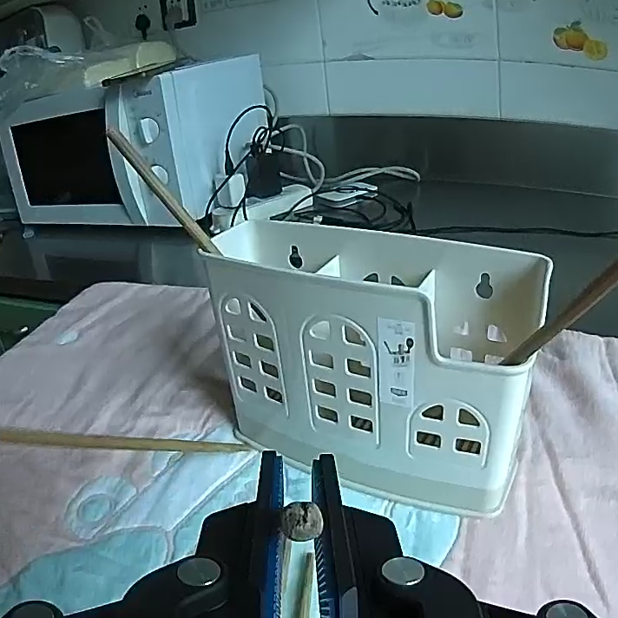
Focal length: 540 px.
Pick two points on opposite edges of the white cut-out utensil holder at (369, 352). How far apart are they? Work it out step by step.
Actual span: about 15.4 cm
Edges: (347, 484), (387, 234)
Apparent span = sqrt((387 - 347)^2 + (484 - 234)^2) = 253 px
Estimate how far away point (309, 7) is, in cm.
86.9
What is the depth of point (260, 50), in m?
0.950
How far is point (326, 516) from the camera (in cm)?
9.7
